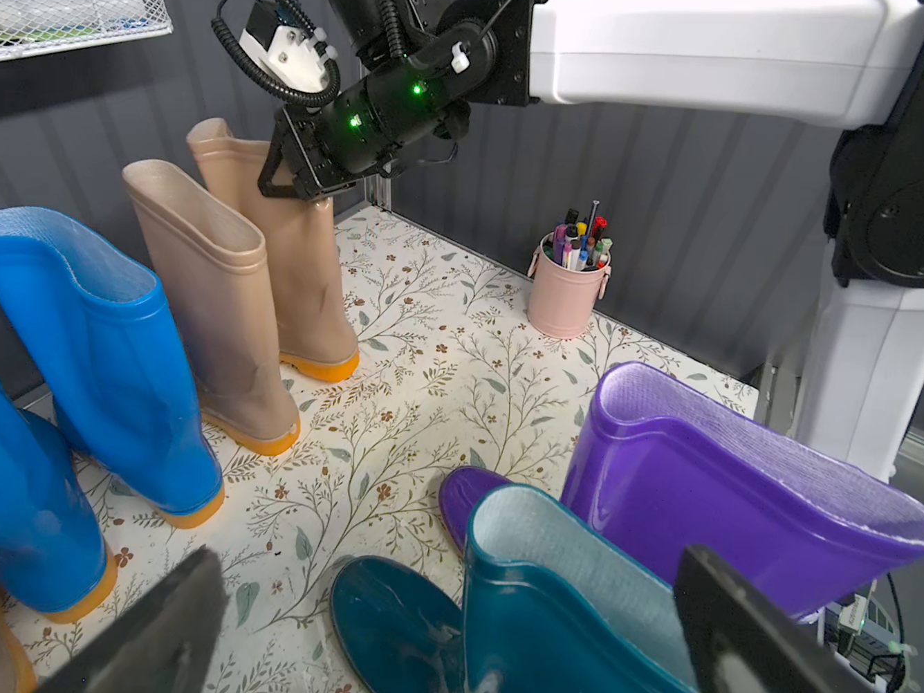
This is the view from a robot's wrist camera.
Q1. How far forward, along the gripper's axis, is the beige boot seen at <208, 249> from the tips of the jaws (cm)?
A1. 25.4 centimeters

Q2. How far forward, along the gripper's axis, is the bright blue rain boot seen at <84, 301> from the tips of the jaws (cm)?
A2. 20.1 centimeters

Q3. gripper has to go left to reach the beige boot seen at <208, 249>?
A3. Yep

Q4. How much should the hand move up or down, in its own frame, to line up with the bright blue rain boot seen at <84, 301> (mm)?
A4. 43 millimeters down

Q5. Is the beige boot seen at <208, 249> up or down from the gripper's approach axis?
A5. Down

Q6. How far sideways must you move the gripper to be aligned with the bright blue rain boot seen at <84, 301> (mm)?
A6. 229 millimeters to the left

